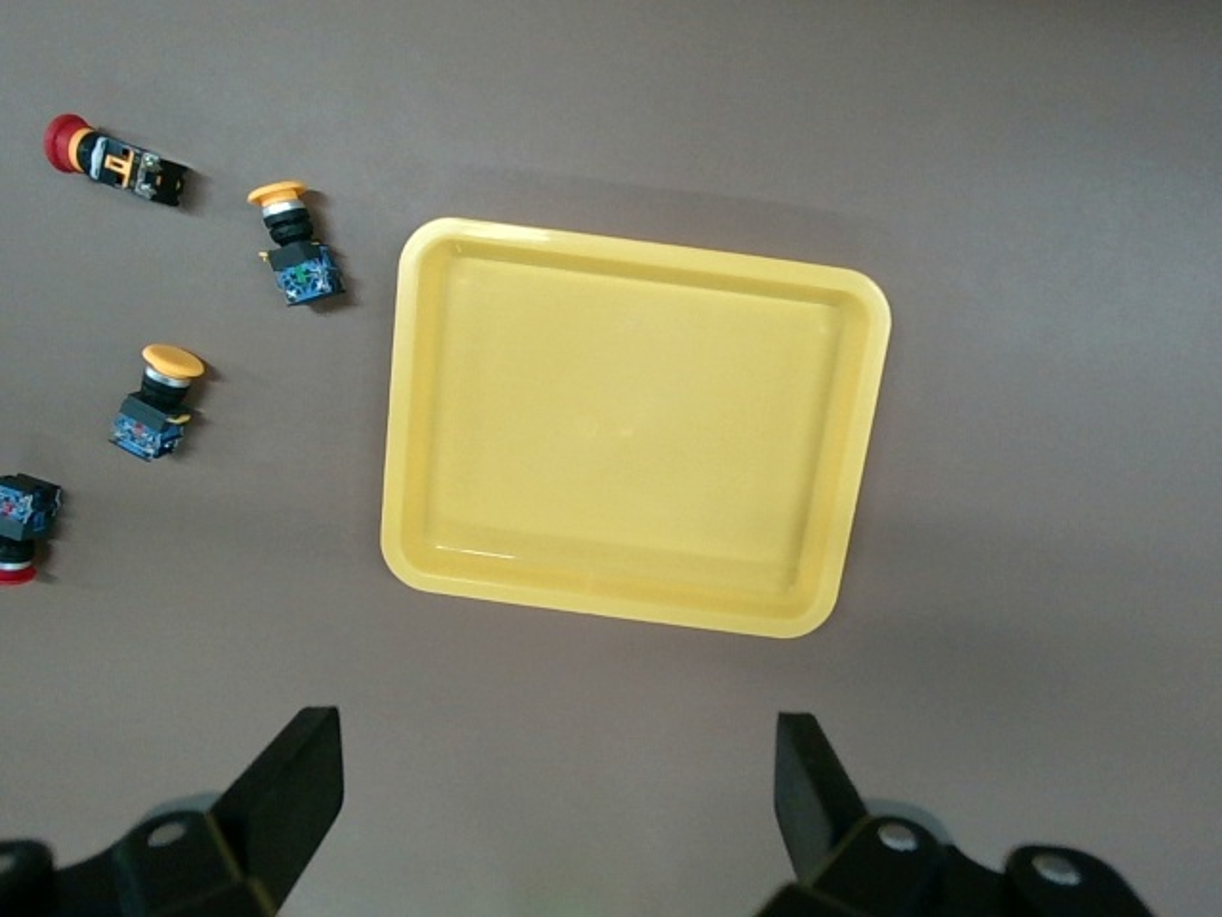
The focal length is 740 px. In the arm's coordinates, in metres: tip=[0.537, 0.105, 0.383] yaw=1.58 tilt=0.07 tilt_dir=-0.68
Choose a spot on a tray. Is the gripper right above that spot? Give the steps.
Tray: pixel (631, 421)
Spot straight below the gripper: (618, 453)
Offset right in the image ≈ 0.010 m
Offset up in the image ≈ 0.024 m
Image right, in the arm's axes = (cos(yaw), sin(yaw)) = (cos(1.58), sin(1.58)) = (-0.009, 1.000)
Image up, in the arm's axes = (-sin(yaw), cos(yaw)) = (-1.000, -0.009)
Move = offset right * image right + offset up * image up = 0.010 * (-0.009, 1.000) + 0.024 * (-1.000, -0.009) = (-0.024, 0.010) m
Goal = tip + move = (0.537, 0.105) + (-0.024, 0.010) = (0.513, 0.115) m
Length of the move = sqrt((-0.024)^2 + 0.010^2) = 0.026 m
Lined up (within 0.02 m)? 0.026 >= 0.02, so no
